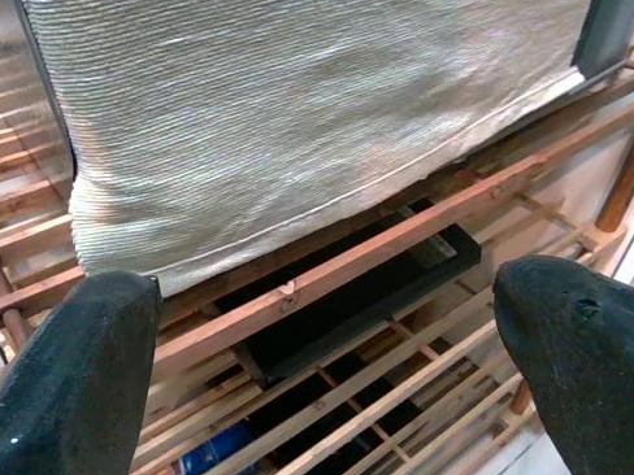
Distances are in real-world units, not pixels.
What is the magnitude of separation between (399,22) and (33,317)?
22.9cm

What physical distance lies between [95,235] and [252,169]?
70 mm

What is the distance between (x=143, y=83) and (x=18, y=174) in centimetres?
22.9

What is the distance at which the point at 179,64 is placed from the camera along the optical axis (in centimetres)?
18.1

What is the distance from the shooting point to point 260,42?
0.20 metres

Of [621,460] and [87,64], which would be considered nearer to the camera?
[621,460]

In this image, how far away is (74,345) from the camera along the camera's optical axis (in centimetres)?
6.6

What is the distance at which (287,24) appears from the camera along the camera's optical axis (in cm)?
19.9

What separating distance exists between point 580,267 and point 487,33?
0.746 feet

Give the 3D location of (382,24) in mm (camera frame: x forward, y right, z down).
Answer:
(229, 28, -93)

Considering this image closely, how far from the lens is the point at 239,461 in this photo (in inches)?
15.31

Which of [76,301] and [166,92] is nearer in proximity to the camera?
[76,301]

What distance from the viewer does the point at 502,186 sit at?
0.35m

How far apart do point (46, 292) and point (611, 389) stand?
10.11 inches

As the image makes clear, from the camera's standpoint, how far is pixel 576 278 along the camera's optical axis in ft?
0.27

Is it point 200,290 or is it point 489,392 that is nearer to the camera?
point 200,290

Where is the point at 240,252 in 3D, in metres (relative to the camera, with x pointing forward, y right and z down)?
(0.242, -0.036, 0.007)

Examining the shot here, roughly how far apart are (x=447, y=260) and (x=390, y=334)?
9.8cm

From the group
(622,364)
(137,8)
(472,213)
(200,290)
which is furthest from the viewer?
(472,213)

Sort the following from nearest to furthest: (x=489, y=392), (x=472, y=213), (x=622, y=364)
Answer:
(x=622, y=364), (x=472, y=213), (x=489, y=392)

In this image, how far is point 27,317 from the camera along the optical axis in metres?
0.26

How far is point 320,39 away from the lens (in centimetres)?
21.2

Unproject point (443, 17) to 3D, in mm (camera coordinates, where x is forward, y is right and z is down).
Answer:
(251, 60, -104)
